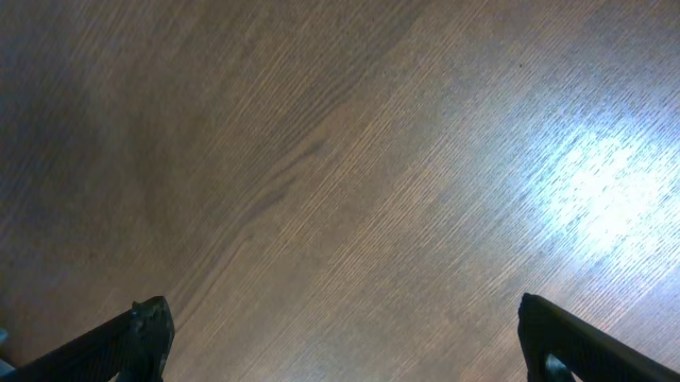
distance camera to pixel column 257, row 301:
29.9 cm.
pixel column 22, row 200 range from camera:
29.7 cm.
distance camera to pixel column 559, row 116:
26.0 cm.
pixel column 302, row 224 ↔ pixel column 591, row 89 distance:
24.4 cm.
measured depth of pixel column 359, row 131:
27.0 cm.
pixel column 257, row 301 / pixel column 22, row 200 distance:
22.3 cm.
